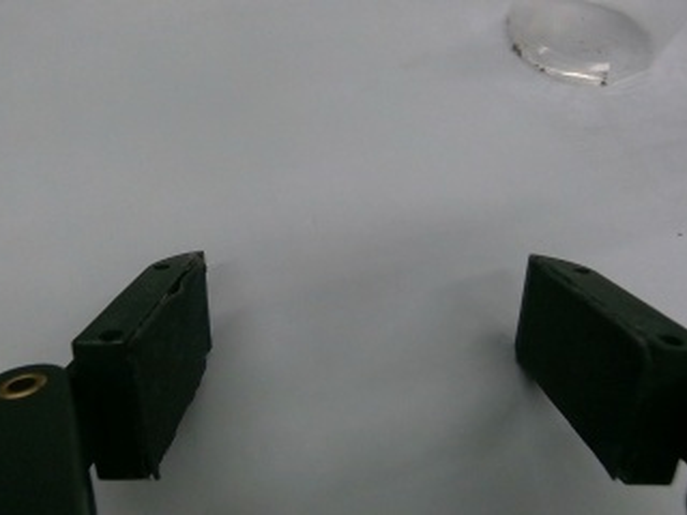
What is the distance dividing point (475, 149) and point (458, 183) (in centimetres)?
1.4

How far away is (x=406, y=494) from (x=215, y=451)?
4.0cm

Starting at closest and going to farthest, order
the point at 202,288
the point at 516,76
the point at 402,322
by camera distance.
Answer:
the point at 202,288, the point at 402,322, the point at 516,76

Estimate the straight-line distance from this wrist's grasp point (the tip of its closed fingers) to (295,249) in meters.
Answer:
0.019

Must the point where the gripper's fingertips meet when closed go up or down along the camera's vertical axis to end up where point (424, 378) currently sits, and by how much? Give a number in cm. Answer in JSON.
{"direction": "down", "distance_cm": 1.9}

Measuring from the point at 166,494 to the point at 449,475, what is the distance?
5.7 cm

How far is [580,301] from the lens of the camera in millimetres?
77

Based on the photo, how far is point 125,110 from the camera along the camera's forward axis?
0.462 ft

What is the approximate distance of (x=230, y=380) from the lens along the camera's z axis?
102 mm

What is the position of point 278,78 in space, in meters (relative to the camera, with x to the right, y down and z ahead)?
(-0.021, -0.058, 0.150)

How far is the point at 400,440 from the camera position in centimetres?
9.8

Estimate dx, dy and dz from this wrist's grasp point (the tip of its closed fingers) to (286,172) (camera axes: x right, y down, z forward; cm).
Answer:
(-1.9, -3.2, 1.8)

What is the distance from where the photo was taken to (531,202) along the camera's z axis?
129 millimetres

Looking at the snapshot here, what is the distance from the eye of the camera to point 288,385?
102mm

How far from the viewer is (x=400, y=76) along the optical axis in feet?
0.499

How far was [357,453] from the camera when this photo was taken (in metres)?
0.096

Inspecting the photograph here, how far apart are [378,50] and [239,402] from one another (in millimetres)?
122

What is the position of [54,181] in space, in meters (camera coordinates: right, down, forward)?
(-0.082, -0.022, 0.127)

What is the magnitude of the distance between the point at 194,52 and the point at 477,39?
0.318 ft

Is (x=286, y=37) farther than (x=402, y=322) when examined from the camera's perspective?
Yes

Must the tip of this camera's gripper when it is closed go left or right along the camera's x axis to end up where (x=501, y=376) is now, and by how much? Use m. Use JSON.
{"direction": "right", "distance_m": 0.030}

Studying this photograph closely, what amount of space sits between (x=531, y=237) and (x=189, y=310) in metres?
0.088

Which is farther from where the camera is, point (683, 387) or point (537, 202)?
point (537, 202)

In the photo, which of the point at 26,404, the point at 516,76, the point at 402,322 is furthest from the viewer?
the point at 516,76

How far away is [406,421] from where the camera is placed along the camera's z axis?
10.0 centimetres

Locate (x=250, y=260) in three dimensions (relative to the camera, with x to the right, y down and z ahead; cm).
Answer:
(-2.4, 0.1, 11.7)
